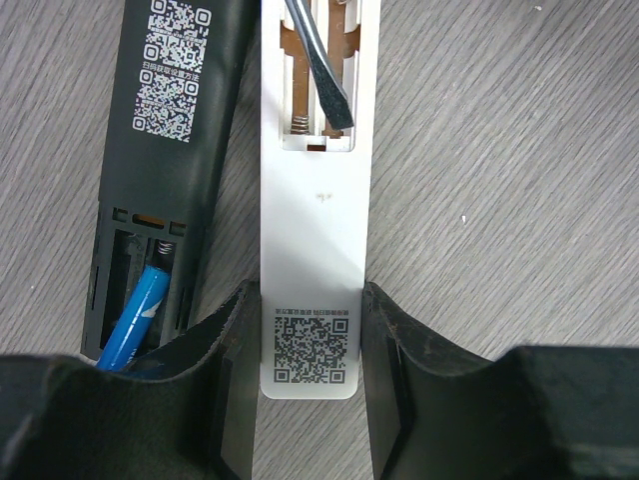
greater camera distance (point (x=77, y=236), point (x=321, y=80))	Point (x=77, y=236).
true distance point (x=369, y=224) to point (x=209, y=453)	9.9 cm.
closer one (point (x=44, y=99), point (x=209, y=453))	Point (x=209, y=453).
distance camera to point (x=313, y=464)	17.1 cm.
point (x=9, y=199) distance from lens	14.3 cm.
